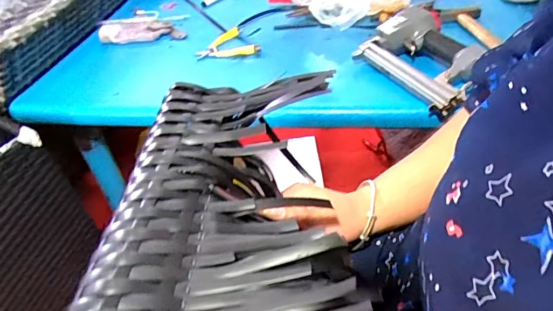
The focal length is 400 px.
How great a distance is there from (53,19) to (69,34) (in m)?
0.10

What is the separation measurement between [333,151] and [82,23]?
0.86m

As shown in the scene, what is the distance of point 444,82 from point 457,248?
0.46 metres

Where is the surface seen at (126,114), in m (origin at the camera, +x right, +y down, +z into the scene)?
(-0.281, -0.077, 0.737)

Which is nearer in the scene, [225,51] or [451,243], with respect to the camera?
[451,243]

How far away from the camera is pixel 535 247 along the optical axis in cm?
18.0

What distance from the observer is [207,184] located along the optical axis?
11.83 inches

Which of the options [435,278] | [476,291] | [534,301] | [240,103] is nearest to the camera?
[534,301]

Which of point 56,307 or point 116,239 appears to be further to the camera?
point 56,307

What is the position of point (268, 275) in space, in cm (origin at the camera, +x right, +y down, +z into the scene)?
(-0.5, 7.4, 24.5)

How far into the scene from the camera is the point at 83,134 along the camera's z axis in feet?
2.90

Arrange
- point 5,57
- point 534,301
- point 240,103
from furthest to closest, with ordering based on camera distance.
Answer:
1. point 5,57
2. point 240,103
3. point 534,301

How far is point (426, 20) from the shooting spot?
2.348ft

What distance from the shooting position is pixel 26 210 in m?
0.73

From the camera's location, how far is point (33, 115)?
760mm

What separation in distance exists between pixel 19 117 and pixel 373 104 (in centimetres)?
66.8

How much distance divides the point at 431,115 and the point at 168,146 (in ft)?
1.45

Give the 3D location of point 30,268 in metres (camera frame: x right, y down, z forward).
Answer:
(-0.493, 0.226, 0.788)

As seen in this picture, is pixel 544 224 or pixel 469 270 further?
pixel 469 270

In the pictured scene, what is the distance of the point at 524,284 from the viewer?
0.18 meters

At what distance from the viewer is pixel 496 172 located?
0.684 ft

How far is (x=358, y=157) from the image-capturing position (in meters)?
1.35

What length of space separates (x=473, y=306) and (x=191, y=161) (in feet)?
0.70
